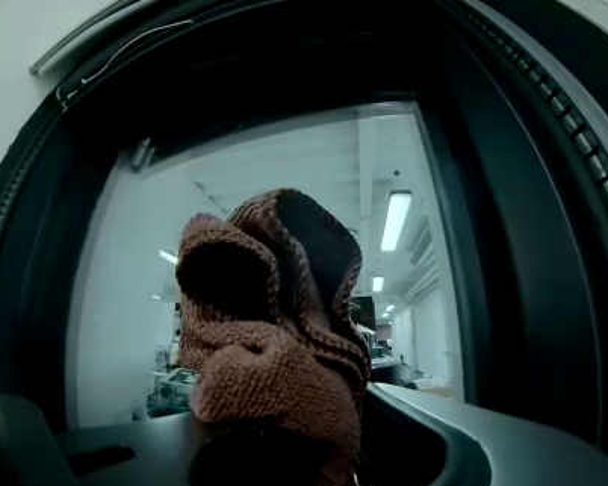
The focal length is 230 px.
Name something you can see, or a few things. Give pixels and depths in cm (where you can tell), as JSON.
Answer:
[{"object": "pane", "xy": [403, 299]}, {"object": "cloth", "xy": [271, 347], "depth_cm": 6.2}]

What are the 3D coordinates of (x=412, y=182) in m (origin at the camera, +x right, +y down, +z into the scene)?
(1.012, -0.608, 2.025)

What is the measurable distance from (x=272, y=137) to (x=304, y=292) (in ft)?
1.574

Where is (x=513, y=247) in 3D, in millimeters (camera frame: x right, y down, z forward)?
(144, -1, 119)

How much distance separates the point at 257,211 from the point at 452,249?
0.236 m

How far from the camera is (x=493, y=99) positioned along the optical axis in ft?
0.411

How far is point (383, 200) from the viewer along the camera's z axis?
232.3cm

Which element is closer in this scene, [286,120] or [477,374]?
[477,374]

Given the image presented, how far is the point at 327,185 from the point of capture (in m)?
2.231

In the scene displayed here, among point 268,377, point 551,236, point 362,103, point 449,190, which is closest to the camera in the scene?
point 268,377

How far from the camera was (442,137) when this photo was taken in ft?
0.779

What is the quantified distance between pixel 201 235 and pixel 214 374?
0.135 feet

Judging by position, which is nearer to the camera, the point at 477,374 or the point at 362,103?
the point at 477,374

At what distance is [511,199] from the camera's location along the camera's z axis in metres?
0.120

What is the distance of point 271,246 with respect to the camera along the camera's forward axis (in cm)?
7.6

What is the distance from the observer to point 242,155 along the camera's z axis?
6.488 ft

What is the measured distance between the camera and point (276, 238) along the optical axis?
0.249 feet

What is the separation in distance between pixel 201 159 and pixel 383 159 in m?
1.660
